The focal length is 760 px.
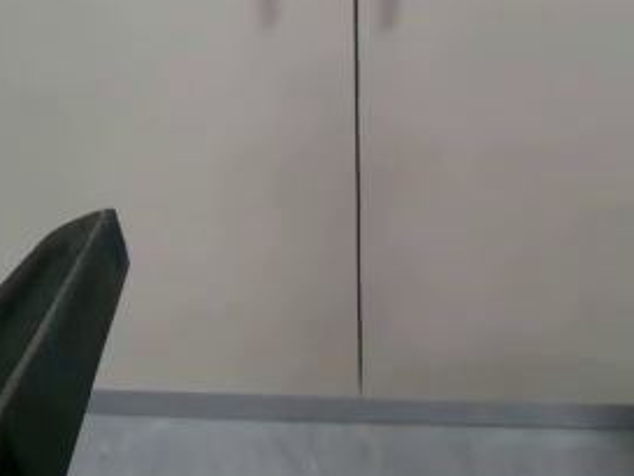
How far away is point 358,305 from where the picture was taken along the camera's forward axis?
69.5 cm

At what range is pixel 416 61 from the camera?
1.777 ft

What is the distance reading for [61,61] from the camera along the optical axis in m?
0.566

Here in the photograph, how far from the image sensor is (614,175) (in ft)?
1.913

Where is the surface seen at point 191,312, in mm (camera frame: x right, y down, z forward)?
(-117, 72, 716)

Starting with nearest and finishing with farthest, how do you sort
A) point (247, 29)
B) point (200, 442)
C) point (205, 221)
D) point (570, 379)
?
point (247, 29) → point (205, 221) → point (570, 379) → point (200, 442)

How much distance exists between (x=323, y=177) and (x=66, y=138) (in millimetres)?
206

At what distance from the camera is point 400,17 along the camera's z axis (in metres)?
0.523

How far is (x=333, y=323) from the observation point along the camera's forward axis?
2.336 ft

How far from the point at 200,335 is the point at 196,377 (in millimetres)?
61

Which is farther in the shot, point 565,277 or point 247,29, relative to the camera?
point 565,277

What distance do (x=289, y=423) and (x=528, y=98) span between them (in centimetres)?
50.0

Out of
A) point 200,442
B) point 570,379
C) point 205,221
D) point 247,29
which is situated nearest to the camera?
point 247,29

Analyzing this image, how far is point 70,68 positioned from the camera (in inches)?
22.42

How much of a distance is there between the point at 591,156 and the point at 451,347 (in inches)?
9.36

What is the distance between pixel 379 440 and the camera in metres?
0.858

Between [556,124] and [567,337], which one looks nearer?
[556,124]

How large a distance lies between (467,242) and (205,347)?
0.281m

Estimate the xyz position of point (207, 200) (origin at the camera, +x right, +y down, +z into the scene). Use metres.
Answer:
(-0.089, -0.029, 0.634)

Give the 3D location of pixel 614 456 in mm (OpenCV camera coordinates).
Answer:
(337, 248, 821)

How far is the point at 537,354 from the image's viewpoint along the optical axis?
28.27 inches

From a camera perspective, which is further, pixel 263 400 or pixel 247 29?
pixel 263 400

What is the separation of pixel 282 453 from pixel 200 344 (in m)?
0.193
